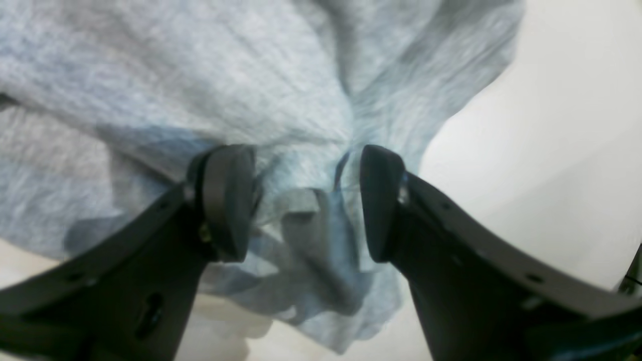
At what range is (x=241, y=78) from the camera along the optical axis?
96 millimetres

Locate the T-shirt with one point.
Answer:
(175,75)

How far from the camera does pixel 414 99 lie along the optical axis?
13.4 cm

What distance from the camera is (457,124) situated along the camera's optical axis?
0.165 meters

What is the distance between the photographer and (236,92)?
0.096 meters

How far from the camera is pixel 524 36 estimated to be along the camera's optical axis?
15.7 centimetres

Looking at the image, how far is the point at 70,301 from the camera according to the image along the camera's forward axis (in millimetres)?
45

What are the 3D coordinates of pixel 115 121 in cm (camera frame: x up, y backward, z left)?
(2.1, -9.7, 7.3)

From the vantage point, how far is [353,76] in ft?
0.375

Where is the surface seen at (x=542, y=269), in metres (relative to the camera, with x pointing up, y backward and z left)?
(-0.017, -0.053, -0.043)

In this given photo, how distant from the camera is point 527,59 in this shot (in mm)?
163
